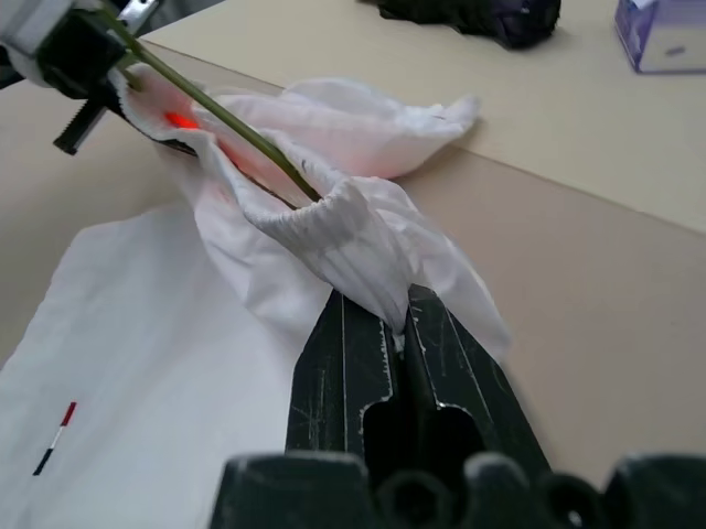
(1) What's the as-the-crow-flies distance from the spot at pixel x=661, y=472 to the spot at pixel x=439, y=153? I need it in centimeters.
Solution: 31.7 centimeters
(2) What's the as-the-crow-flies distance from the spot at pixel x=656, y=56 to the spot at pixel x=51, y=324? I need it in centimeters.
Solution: 51.2 centimeters
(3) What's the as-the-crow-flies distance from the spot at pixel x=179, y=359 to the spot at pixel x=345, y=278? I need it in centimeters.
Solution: 20.4 centimeters
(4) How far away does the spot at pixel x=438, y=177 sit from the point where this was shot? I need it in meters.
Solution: 0.320 meters
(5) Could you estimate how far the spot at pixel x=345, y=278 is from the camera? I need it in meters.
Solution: 0.073 meters
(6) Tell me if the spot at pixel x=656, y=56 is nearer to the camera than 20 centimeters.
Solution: No
